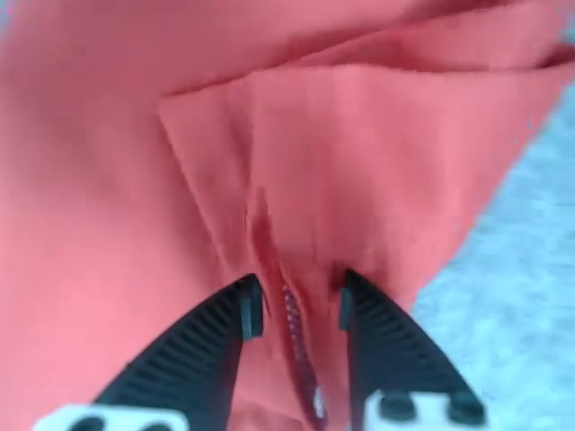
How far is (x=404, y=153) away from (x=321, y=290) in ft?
0.166

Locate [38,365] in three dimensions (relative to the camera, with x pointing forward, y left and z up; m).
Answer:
(0.149, 0.091, -0.054)

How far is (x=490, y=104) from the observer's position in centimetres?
10.3

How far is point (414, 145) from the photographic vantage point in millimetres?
109

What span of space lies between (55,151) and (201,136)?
0.042 m

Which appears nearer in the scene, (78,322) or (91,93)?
(91,93)

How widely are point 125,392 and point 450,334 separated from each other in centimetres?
11.8

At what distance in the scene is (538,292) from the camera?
0.146 m

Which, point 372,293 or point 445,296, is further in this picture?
point 445,296

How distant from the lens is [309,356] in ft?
0.459

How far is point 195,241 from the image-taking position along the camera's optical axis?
0.419 ft

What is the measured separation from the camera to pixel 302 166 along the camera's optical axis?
0.382 ft

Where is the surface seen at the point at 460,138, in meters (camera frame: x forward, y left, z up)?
(0.106, -0.045, 0.020)

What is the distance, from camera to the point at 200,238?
0.128m

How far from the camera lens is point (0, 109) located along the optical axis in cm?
11.1

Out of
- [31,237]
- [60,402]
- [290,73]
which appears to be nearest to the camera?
[290,73]

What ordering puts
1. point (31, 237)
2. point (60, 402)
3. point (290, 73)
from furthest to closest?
point (60, 402), point (31, 237), point (290, 73)

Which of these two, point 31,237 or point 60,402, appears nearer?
point 31,237

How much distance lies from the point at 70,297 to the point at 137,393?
71mm

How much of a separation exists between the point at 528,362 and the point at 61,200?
17.6 centimetres

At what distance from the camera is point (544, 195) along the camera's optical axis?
13.2 cm

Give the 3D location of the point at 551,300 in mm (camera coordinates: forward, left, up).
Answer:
(147, -95, -30)

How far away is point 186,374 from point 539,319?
0.428 feet
